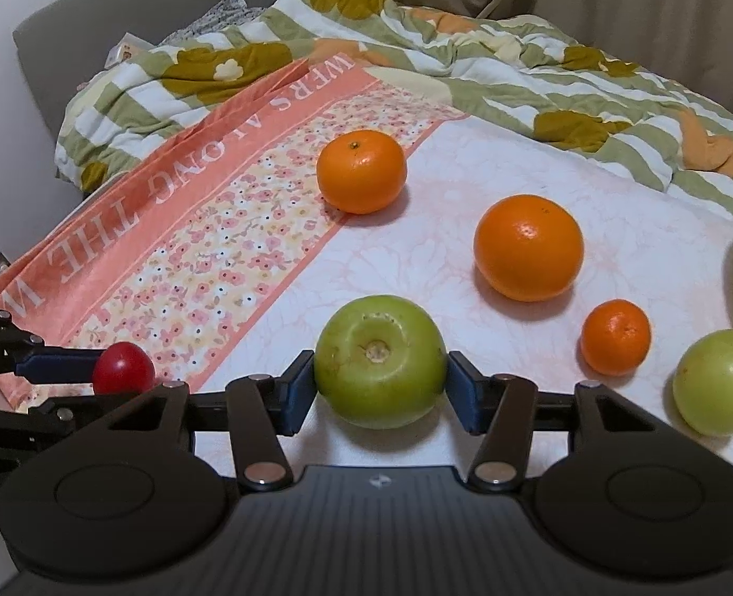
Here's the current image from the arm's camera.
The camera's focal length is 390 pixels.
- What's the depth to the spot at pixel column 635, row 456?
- About 54 mm
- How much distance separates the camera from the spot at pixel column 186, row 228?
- About 261 mm
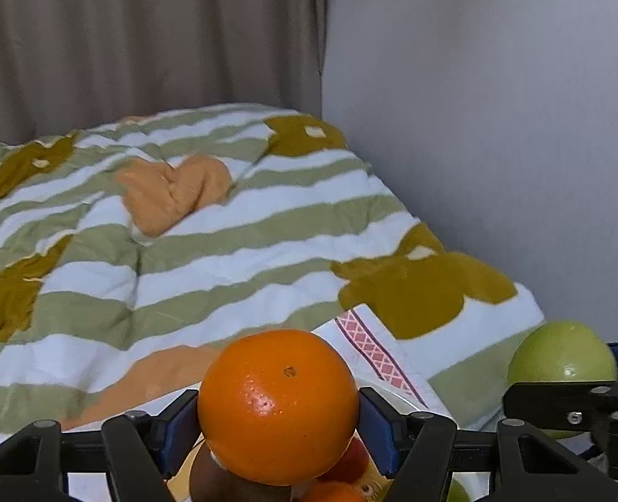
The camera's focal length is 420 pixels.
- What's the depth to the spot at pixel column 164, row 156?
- About 871 mm
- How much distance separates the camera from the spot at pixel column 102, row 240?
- About 577 mm
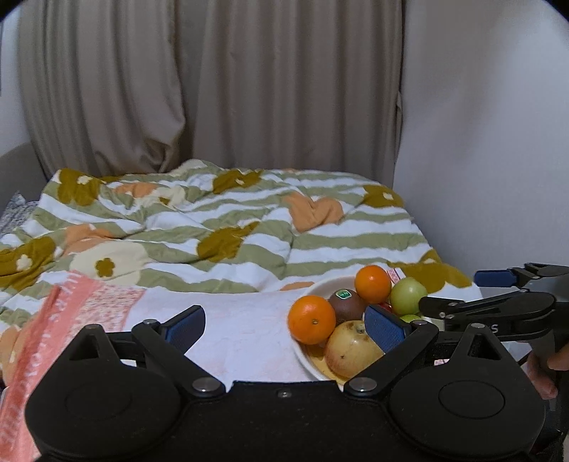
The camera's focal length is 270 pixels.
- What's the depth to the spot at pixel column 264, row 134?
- About 1304 mm
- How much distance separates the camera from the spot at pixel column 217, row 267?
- About 694 mm
